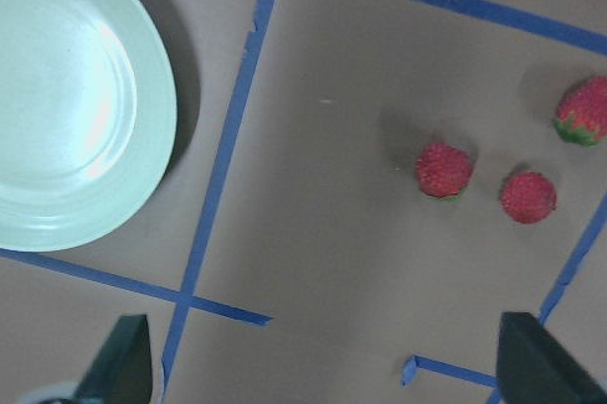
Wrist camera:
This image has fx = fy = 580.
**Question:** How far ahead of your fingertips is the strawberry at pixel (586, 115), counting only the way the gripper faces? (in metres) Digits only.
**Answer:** 0.17

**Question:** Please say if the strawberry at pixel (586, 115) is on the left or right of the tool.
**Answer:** right

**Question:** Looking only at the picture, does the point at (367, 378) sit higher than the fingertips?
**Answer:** no

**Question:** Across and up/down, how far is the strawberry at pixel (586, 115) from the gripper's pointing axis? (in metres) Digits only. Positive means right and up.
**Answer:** 0.15, 0.05

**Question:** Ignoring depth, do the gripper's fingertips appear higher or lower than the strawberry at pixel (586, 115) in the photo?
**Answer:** lower

